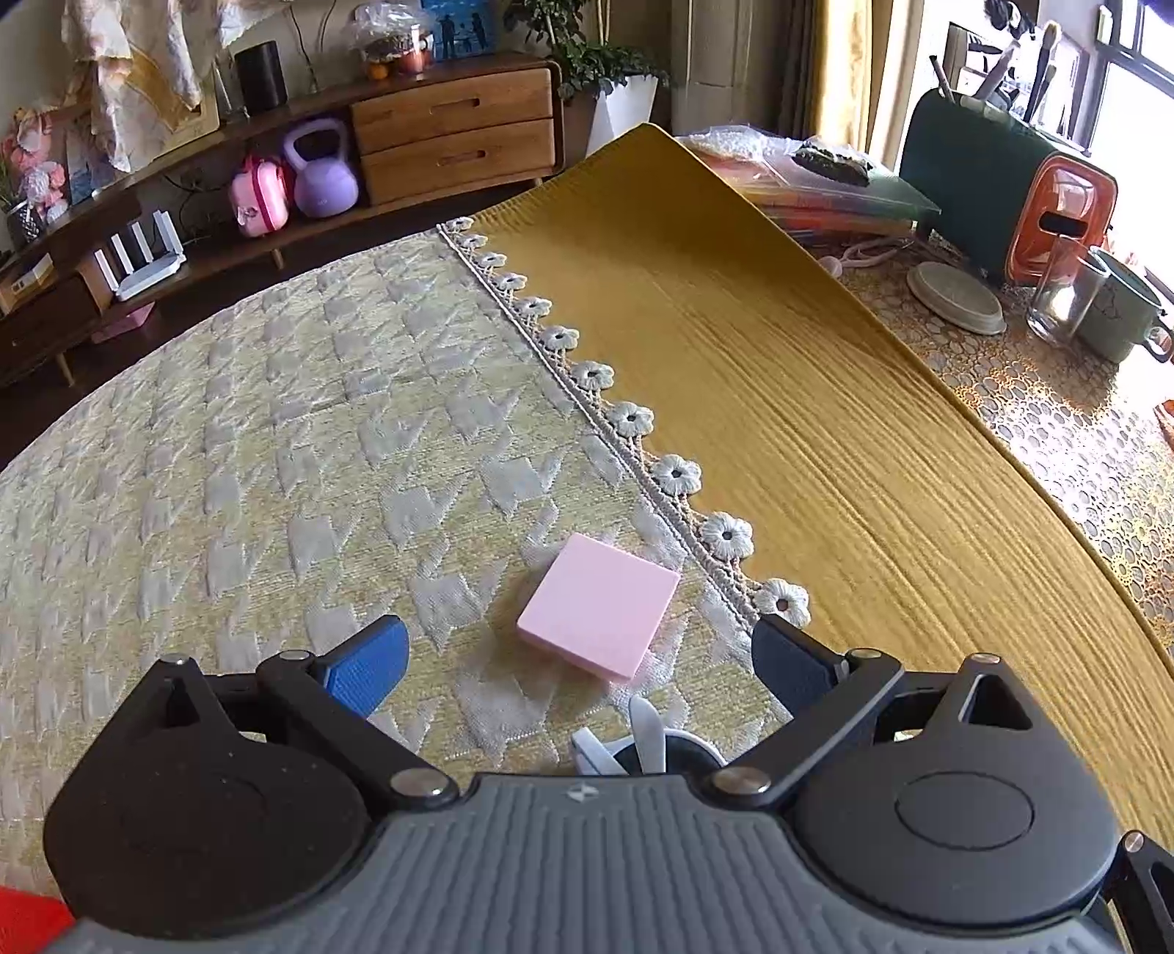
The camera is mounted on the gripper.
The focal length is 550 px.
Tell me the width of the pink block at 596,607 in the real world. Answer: 41 mm
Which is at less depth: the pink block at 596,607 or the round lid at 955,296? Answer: The pink block
